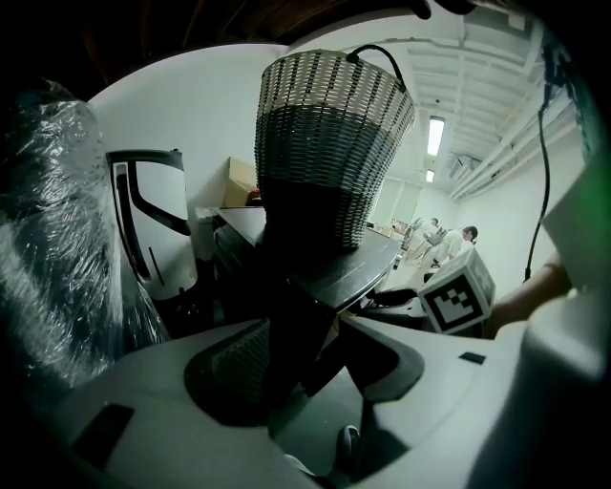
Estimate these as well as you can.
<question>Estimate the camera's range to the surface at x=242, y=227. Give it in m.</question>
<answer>about 0.351 m</answer>
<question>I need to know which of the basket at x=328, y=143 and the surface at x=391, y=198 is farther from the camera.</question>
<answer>the surface at x=391, y=198</answer>
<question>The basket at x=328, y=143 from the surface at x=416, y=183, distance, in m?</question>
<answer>about 5.700 m</answer>
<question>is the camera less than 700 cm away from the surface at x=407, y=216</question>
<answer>yes</answer>
